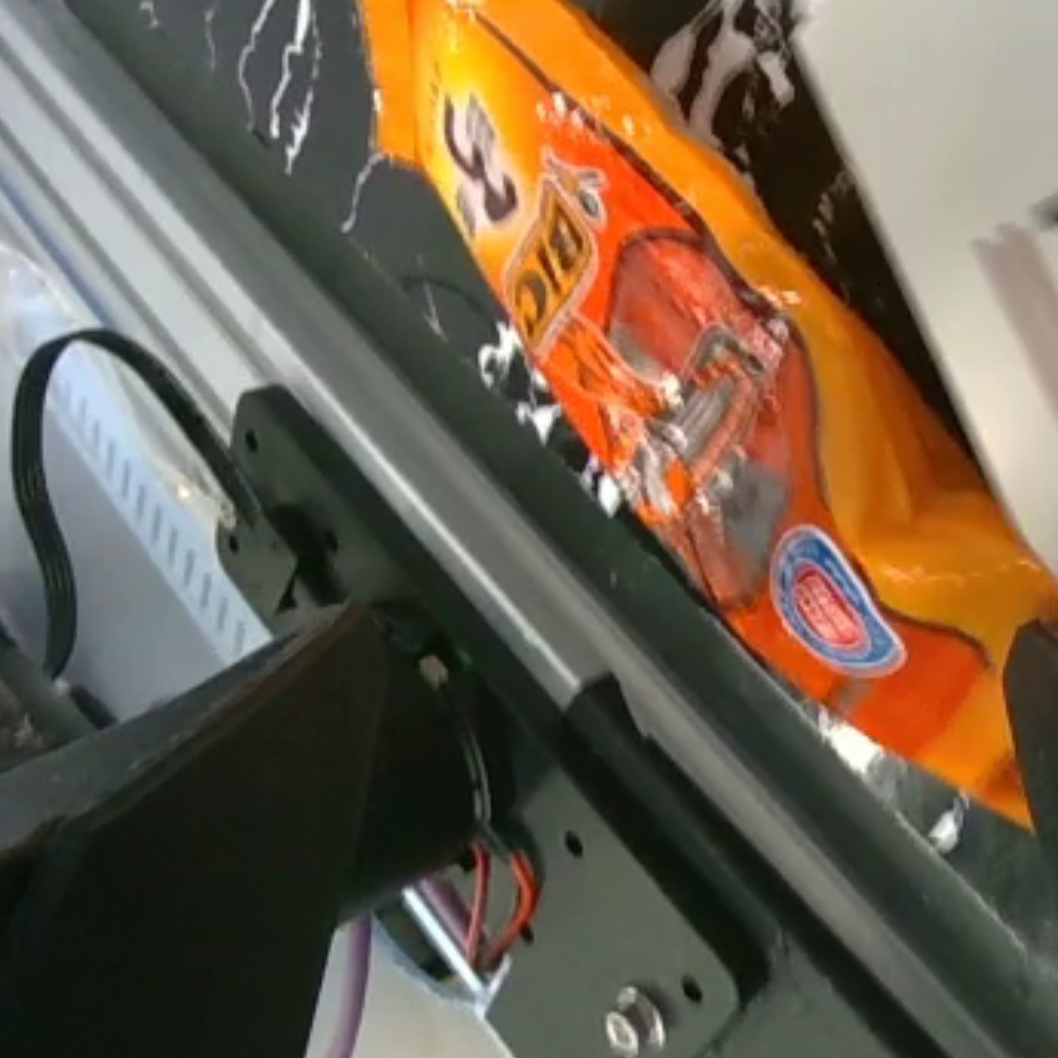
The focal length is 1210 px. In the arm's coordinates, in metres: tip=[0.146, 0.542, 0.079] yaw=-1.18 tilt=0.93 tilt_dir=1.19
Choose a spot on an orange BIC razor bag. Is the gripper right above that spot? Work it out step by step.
Orange BIC razor bag: at (768, 440)
Going straight down, the gripper lands at: (816, 591)
Gap right in the image ~ -0.010 m
Gap up in the image ~ 0.019 m
Image right, in the arm's axes = (cos(yaw), sin(yaw)) = (cos(-1.18), sin(-1.18)) = (0.381, -0.925)
Image up, in the arm's axes = (-sin(yaw), cos(yaw)) = (0.925, 0.381)
Move = gap right * image right + gap up * image up = -0.010 * (0.381, -0.925) + 0.019 * (0.925, 0.381) = (0.014, 0.016) m
Goal = tip + move = (0.146, 0.542) + (0.014, 0.016) = (0.160, 0.558) m
Length of the move = sqrt(0.014**2 + 0.016**2) = 0.021 m
Lined up (within 0.02 m)? 0.021 >= 0.02, so no
